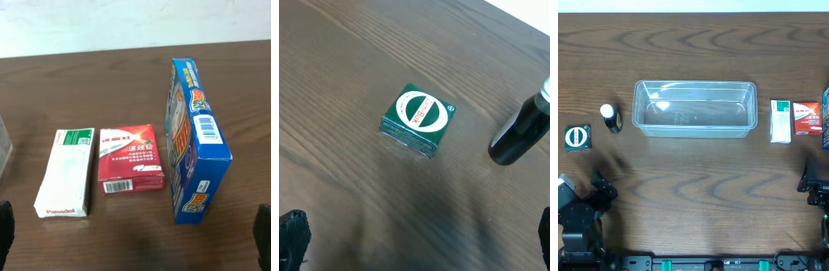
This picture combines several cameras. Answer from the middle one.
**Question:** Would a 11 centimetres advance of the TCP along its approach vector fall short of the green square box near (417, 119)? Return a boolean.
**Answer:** True

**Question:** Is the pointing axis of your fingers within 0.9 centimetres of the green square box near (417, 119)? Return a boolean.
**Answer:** False

